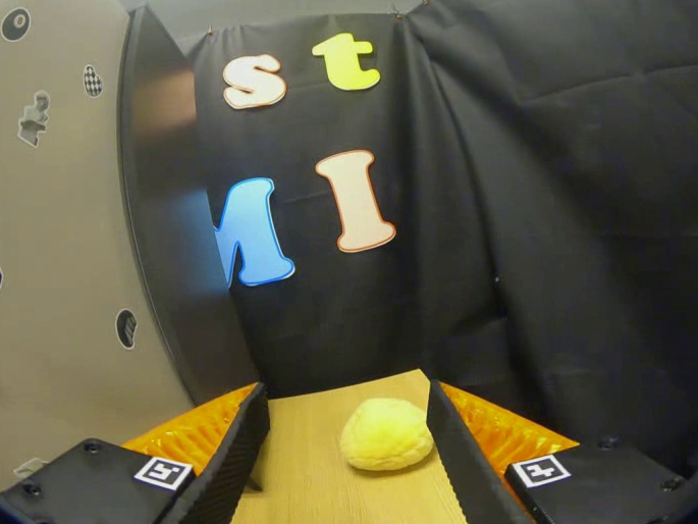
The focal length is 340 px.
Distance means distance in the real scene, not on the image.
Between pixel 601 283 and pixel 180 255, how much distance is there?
0.75 metres

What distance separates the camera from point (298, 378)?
2.687ft

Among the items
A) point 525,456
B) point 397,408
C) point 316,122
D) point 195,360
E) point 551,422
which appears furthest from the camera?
point 316,122

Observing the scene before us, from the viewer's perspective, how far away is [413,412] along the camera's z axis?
1.523 ft

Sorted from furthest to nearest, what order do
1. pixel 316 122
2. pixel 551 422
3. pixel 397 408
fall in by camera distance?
pixel 316 122
pixel 551 422
pixel 397 408

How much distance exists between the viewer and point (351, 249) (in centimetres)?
82.4

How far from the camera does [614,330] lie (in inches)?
19.30

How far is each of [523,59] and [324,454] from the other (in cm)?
102.7

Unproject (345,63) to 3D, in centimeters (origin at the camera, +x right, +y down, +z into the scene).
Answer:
(-0.8, -68.4, 82.7)

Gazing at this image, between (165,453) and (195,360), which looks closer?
(165,453)

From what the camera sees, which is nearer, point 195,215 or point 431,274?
point 195,215

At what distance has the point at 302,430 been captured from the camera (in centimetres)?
59.4

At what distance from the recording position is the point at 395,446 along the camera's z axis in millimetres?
413

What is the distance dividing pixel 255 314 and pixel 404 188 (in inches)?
21.24

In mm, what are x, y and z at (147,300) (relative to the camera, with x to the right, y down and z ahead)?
(-217, 48, 302)

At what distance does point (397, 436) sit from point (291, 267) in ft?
1.66

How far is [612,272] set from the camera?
48.8cm

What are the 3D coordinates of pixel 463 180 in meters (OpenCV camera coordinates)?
(0.295, -0.235, 0.782)

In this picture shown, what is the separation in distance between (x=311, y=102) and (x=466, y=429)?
3.037 ft

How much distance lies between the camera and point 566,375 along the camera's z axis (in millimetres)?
570

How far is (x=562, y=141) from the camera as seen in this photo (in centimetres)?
52.6

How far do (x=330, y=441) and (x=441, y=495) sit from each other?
0.844 ft

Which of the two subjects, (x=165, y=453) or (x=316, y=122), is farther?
(x=316, y=122)
